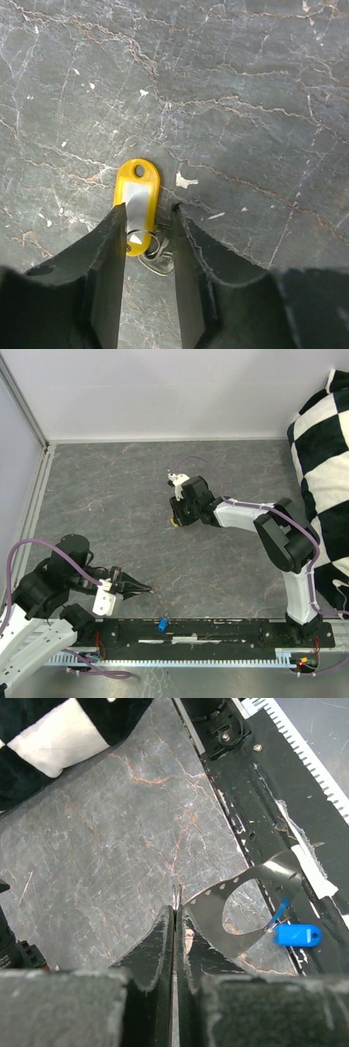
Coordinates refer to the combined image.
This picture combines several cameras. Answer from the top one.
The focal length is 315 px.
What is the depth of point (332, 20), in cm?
13.1
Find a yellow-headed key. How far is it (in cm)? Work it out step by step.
Position in the image: (137, 190)
Edges: (130, 256), (140, 158)
Apparent span = √((140 - 130)² + (256 - 158)²) = 99 px
Actual span ≈ 4.8 cm
Distance = focal length × actual span / apparent span = 315 × 4.8 / 99 = 15.3 cm
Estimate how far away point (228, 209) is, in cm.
14.8
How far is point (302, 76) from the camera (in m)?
0.136
